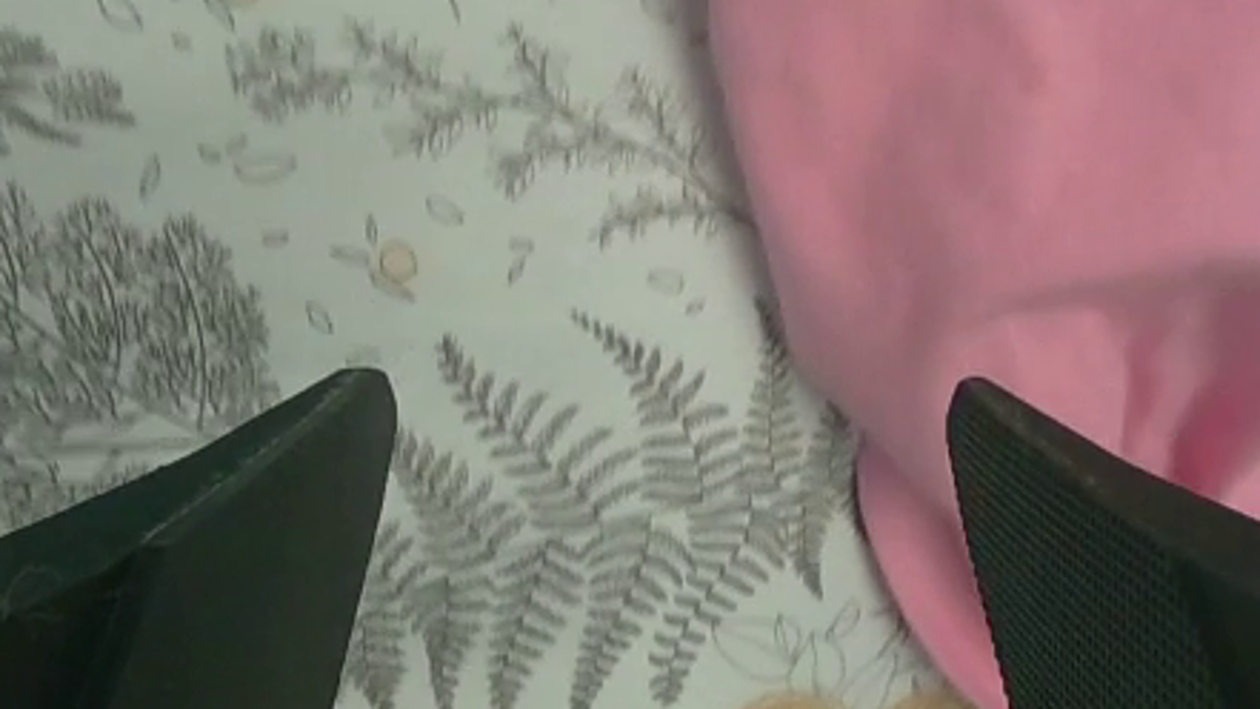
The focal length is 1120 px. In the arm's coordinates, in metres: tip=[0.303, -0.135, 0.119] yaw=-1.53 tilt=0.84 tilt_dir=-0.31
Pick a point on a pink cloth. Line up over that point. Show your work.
Pink cloth: at (1161, 32)
Spot straight below the gripper: (509, 306)
Gap right in the picture ≈ 0.117 m
Gap up in the picture ≈ 0.056 m
Picture right, in the arm's axes = (cos(yaw), sin(yaw)) = (cos(-1.53), sin(-1.53)) = (0.041, -0.999)
Picture up, in the arm's axes = (-sin(yaw), cos(yaw)) = (0.999, 0.041)
Move = gap right * picture right + gap up * picture up = 0.117 * (0.041, -0.999) + 0.056 * (0.999, 0.041) = (0.061, -0.115) m
New position = tip + move = (0.303, -0.135) + (0.061, -0.115) = (0.364, -0.250) m
Distance to move = sqrt(0.061^2 + (-0.115)^2) = 0.130 m
Already lined up (within 0.02 m)? 0.130 >= 0.02, so no
